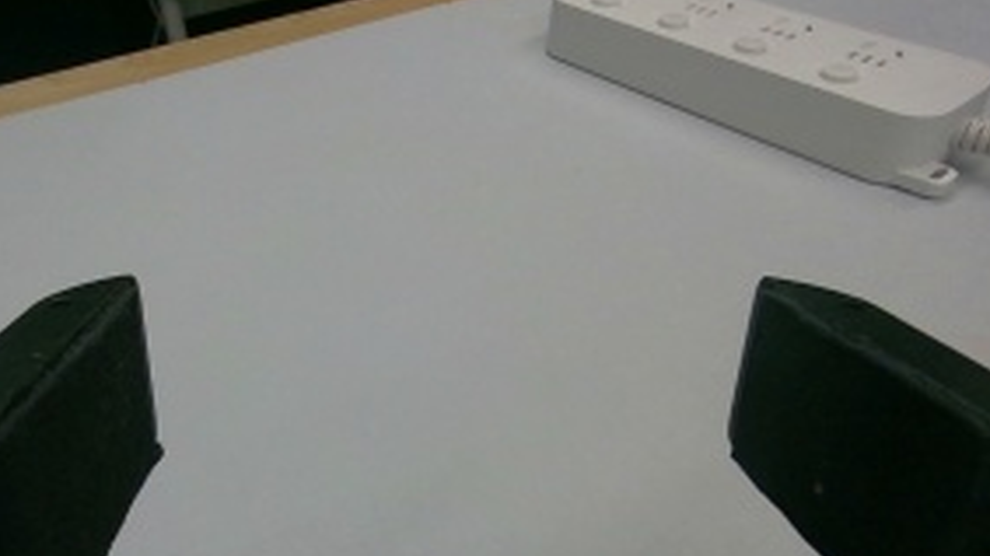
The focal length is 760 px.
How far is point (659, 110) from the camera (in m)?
0.378
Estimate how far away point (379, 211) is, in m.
0.332
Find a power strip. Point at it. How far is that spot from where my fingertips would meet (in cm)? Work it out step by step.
Where the fingertips would meet: pixel (456, 367), depth ≈ 11.2 cm
Power strip: pixel (837, 92), depth ≈ 31.4 cm
Ahead = object depth − fingertip depth = 31.4 − 11.2 = 20.2 cm
Right of the fingertips ≈ 17.7 cm
Down from the fingertips ≈ -11.1 cm
Distance = √(ahead² + right² + down²) = √(20.2² + 17.7² + (-11.1)²) = 29.1 cm
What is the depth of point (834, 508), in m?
0.089
